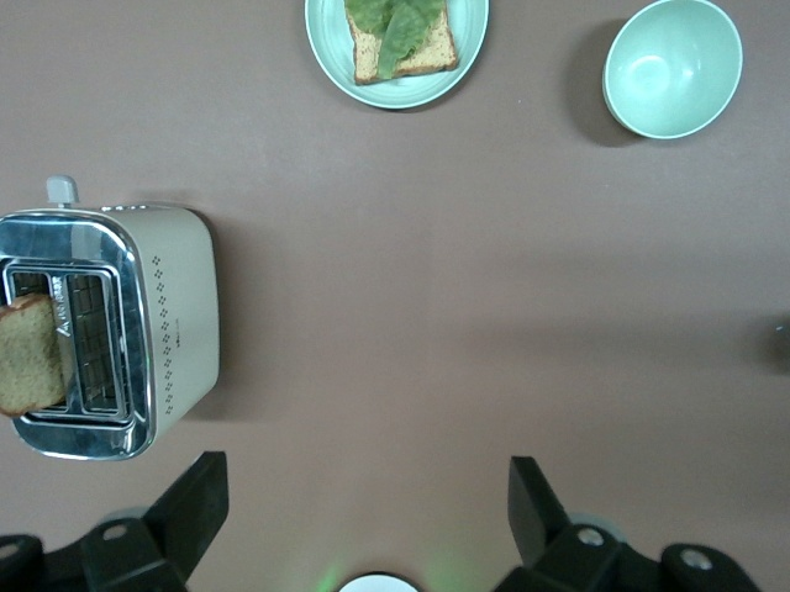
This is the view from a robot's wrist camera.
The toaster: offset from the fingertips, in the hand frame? Left: 23.9 cm, up: 6.3 cm, forward: 27.8 cm.
